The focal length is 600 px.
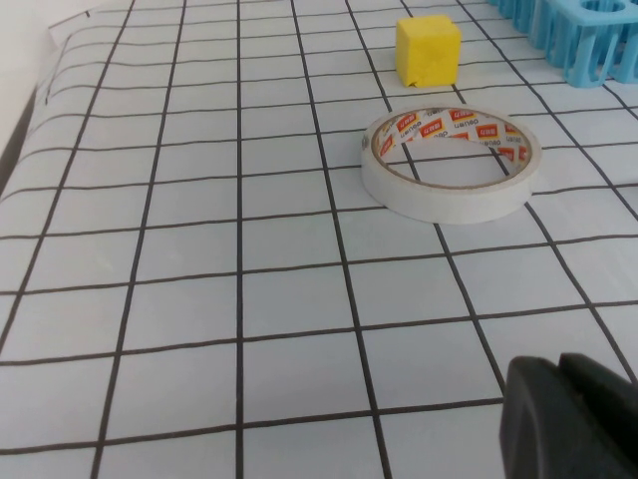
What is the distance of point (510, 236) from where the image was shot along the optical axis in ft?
0.99

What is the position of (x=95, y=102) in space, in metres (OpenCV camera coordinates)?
(-0.159, -0.102, 0.432)

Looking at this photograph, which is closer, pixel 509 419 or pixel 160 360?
pixel 509 419

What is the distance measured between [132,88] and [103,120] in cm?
5.0

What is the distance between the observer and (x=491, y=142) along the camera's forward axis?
366mm

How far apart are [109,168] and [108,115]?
0.230 ft

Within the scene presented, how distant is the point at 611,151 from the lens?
0.36 meters

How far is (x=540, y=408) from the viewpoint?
0.299ft

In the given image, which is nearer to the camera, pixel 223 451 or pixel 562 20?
pixel 223 451

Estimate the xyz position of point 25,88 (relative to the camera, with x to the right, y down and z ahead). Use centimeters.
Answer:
(-29.3, -15.7, 60.8)

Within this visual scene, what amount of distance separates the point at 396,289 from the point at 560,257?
8.2 cm

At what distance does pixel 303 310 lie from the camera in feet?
0.88

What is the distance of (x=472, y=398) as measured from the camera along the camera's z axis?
23.0 cm

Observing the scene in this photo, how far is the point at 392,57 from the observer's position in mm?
481

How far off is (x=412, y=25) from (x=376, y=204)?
169mm

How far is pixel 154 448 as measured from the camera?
218 mm

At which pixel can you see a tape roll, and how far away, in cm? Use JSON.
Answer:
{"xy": [451, 163], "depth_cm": 35.7}

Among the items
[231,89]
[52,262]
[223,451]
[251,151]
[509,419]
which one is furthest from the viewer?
[231,89]
